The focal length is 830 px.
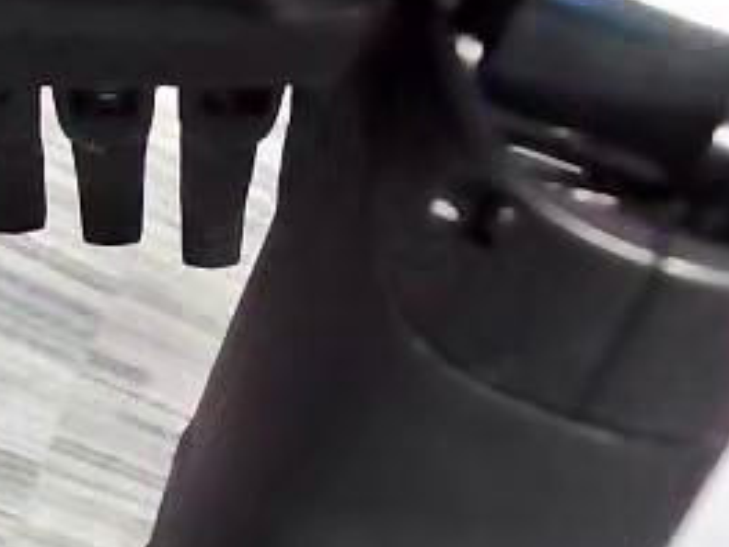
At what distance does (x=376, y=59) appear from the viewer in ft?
0.18

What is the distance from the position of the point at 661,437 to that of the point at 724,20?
24mm

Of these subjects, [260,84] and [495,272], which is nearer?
[495,272]

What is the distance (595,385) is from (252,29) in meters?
0.03

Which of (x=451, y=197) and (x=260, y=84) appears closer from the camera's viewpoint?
(x=451, y=197)

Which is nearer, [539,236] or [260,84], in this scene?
[539,236]

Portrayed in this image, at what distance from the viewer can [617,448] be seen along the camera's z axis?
52 millimetres

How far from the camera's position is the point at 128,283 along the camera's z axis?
2.166 ft

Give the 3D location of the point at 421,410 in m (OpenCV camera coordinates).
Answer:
(0.003, 0.008, 0.052)

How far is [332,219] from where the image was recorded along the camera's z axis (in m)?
0.05

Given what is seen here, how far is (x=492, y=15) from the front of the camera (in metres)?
0.05

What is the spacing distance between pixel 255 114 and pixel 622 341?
8.1 cm

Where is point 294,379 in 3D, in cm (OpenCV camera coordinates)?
(-0.5, 0.7, 5.5)

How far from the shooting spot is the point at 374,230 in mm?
51

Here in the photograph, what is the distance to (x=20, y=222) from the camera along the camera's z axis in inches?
6.11

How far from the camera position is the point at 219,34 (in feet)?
0.20

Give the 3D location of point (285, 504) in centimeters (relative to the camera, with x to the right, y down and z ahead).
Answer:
(-0.5, 1.5, 5.6)

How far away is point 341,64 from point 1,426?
60.1 cm

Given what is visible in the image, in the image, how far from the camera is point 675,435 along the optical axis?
52 millimetres
